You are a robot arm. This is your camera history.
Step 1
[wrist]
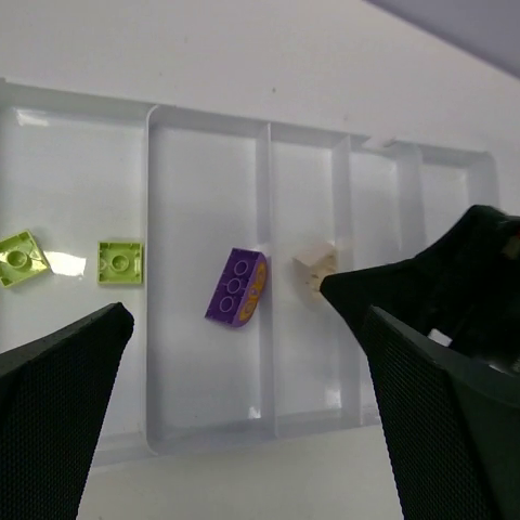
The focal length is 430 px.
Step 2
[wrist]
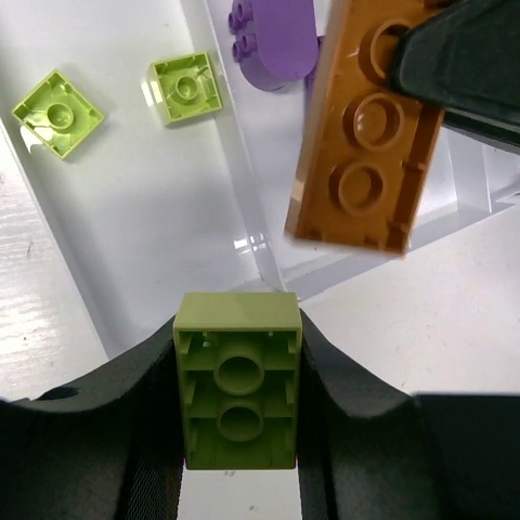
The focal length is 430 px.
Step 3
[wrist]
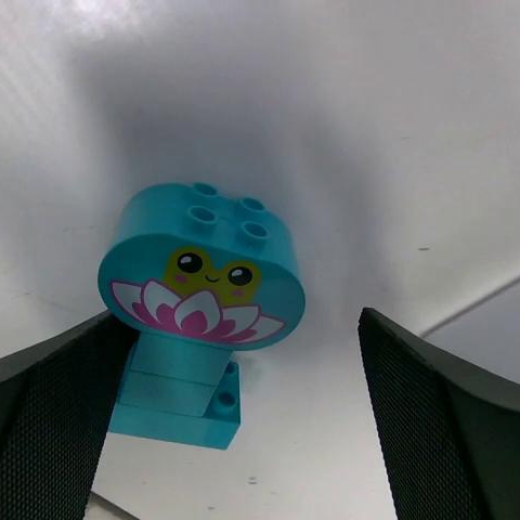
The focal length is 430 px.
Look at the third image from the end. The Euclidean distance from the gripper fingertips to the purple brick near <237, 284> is 8 inches.
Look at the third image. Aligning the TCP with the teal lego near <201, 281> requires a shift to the left.
